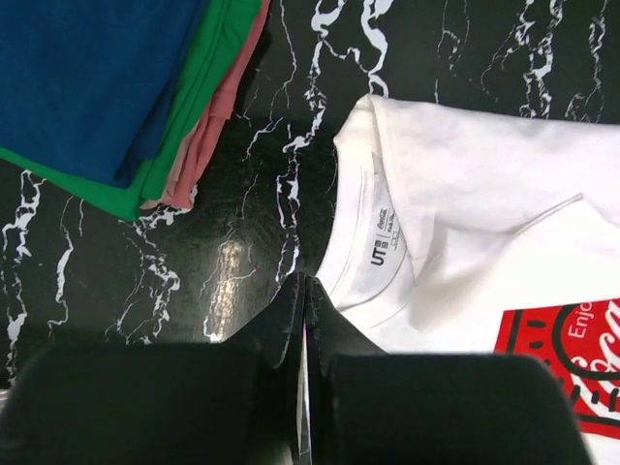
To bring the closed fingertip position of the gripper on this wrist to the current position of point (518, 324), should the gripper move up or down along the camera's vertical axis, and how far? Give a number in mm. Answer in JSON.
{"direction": "down", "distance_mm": 56}

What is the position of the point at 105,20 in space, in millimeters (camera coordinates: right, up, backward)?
(-132, 138, -239)

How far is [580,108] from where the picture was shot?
1.002 feet

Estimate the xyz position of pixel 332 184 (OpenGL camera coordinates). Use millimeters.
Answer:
(18, 43, -316)

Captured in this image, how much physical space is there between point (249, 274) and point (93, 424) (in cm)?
29.6

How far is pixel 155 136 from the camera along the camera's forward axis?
0.838 ft

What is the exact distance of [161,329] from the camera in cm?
33.0

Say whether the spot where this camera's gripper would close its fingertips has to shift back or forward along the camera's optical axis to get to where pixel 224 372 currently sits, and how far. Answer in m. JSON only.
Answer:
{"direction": "back", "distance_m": 0.116}

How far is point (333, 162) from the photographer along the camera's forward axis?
12.37 inches

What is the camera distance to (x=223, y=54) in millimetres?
272

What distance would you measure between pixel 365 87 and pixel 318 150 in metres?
0.06

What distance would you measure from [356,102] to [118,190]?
194 mm

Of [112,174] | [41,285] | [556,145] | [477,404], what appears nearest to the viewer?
[477,404]

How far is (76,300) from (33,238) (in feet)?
0.21

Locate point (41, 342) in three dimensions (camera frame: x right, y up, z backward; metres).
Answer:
(-0.242, -0.095, -0.334)

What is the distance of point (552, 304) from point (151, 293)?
1.121 feet

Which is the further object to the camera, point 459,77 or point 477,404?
point 459,77

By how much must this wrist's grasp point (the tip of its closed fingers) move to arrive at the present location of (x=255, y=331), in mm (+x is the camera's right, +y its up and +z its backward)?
(-11, -3, 62)

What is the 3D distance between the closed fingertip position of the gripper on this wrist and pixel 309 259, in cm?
17.2

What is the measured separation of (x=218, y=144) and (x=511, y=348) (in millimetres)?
303

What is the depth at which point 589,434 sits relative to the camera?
0.33m

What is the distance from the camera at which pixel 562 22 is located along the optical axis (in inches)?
11.80

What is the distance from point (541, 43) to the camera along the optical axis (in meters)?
0.30

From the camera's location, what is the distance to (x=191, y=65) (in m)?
0.26

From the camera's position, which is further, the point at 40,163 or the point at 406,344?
the point at 406,344

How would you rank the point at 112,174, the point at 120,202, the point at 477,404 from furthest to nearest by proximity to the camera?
1. the point at 120,202
2. the point at 112,174
3. the point at 477,404

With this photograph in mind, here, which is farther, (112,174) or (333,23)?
(333,23)
